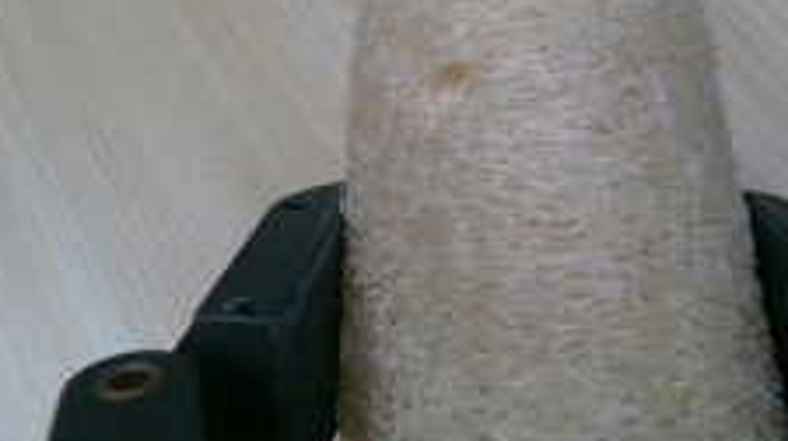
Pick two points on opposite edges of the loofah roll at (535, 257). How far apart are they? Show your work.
Actual size: about 4.4 cm
Opposite edges: (348, 257), (751, 257)
Apparent size = 751 - 348 = 403 px
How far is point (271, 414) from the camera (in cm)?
6.9
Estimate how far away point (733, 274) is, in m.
0.079
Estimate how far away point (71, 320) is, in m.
0.147
